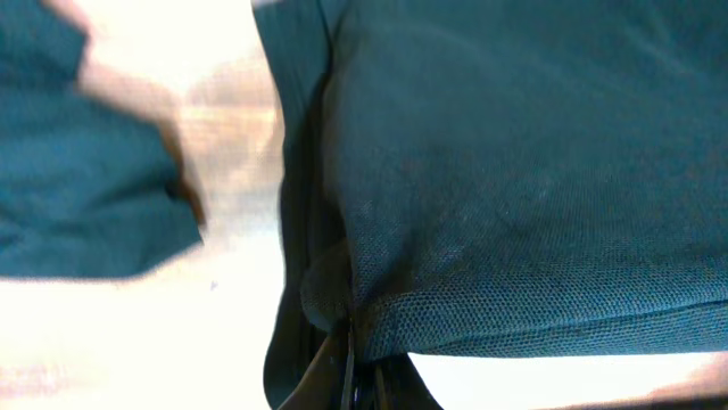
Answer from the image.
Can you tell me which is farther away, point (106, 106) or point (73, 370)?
Point (73, 370)

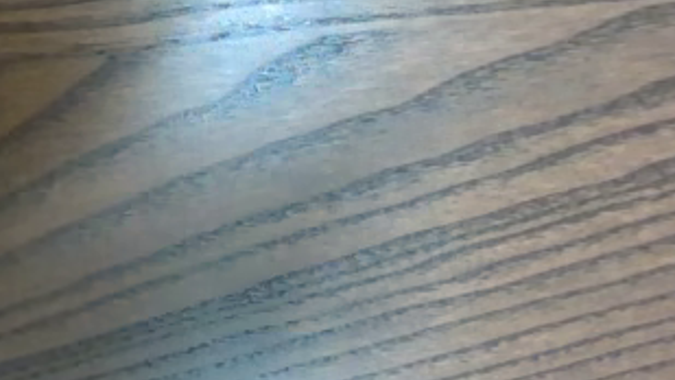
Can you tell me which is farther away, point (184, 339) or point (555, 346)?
Point (555, 346)

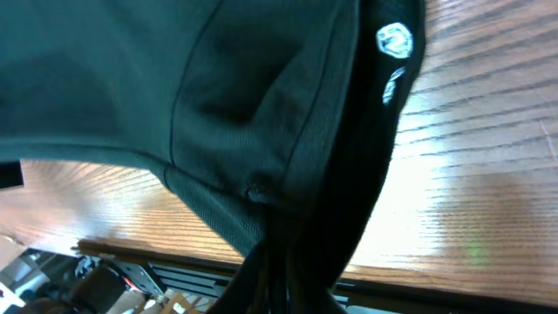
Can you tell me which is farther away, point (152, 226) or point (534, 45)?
Point (152, 226)

